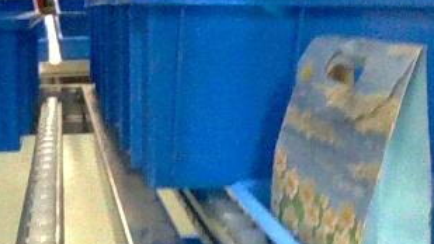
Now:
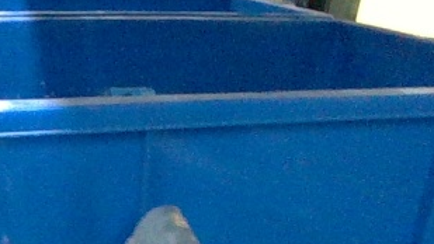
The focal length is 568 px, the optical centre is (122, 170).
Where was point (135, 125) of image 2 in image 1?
[295, 3]
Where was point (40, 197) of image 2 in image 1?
[230, 53]
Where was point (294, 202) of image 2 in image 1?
hidden
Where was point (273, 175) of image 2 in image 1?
hidden
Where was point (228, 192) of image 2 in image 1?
hidden
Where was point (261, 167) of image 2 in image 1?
hidden
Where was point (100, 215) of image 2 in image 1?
[266, 70]
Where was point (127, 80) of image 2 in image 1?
hidden
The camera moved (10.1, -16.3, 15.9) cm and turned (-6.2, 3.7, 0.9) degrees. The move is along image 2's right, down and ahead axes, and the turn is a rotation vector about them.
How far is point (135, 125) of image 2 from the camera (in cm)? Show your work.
Same point in image 1: (295, 3)
Lens distortion: small
With the camera's turn undone = (295, 3) rotated by (6.2, -3.7, -0.9) degrees = (258, -65)
Parallax in y = -65 − 125 = -190 px
Pixels from centre = -65 − 170 = -235 px
Depth = (focal length × move down − pixels from centre × move ahead) / parallax = (568 × (-16.3) − (-235) × 15.9) / (-190) = (-9258.4 − (-3736.5)) / (-190) = -5521.9 / (-190) = 29.1 cm
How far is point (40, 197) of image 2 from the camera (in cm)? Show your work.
Same point in image 1: (230, 53)
Lens distortion: small
With the camera's turn undone = (230, 53) rotated by (6.2, -3.7, -0.9) degrees = (193, -13)
Parallax in y = -13 − 197 = -210 px
Pixels from centre = -13 − 170 = -183 px
Depth = (focal length × move down − pixels from centre × move ahead) / parallax = (568 × (-16.3) − (-183) × 15.9) / (-210) = (-9258.4 − (-2909.7)) / (-210) = -6348.7 / (-210) = 30.2 cm
